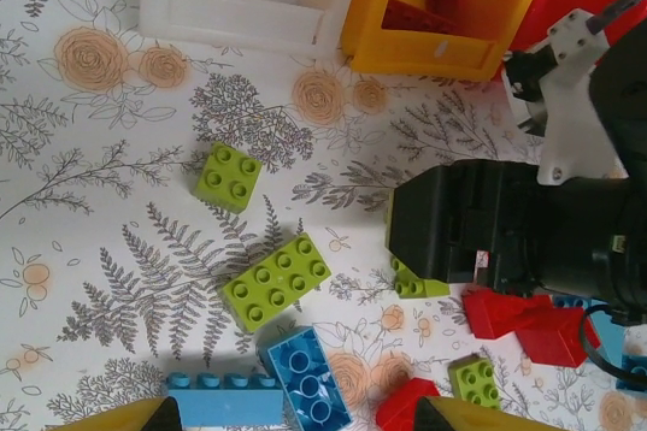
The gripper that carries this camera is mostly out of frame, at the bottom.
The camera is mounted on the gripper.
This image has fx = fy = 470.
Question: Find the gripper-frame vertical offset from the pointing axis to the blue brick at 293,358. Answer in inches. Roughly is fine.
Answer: In the gripper's frame, the vertical correction needed to align with the blue brick at 293,358 is 4 inches down.

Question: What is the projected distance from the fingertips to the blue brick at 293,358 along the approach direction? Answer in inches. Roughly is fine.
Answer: 6 inches or so.

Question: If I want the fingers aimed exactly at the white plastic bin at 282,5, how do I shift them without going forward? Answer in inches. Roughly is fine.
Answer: 0 inches left and 3 inches up to line up with the white plastic bin at 282,5.

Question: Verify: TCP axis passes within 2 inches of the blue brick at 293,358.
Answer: Nope

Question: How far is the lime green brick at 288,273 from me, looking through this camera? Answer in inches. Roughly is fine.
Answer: That's 11 inches.

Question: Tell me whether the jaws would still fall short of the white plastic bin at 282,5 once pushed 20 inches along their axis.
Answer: Nope

